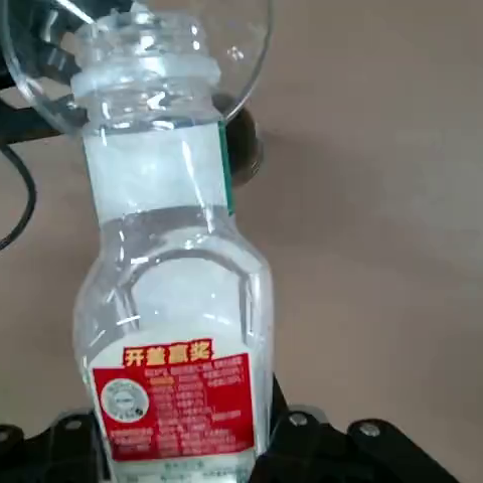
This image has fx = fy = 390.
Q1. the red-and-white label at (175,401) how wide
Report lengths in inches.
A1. 1.6 in

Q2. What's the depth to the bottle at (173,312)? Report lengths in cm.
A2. 9.8 cm

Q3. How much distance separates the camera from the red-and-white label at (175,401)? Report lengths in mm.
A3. 100 mm

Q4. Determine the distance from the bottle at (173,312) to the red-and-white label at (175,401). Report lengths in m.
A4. 0.024 m

